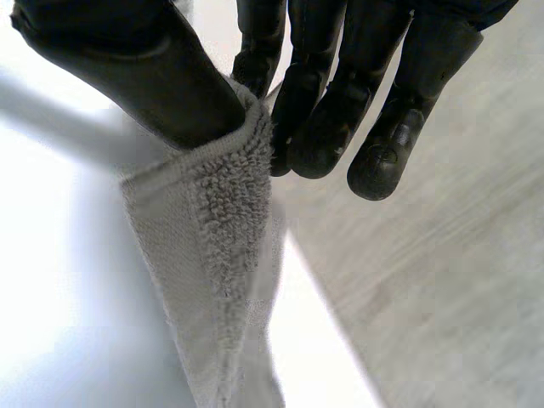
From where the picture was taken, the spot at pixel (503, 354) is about 0.484 meters away.
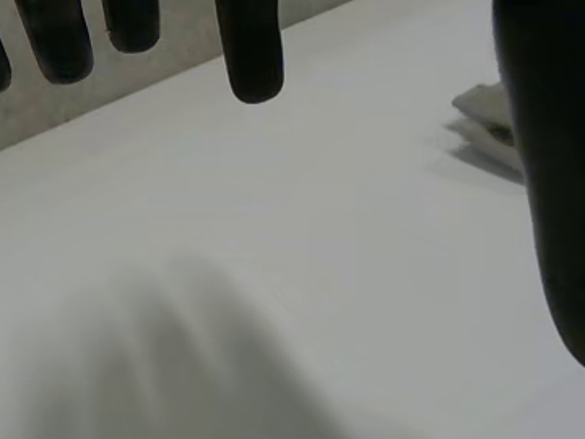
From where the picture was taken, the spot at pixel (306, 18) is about 0.690 meters away.
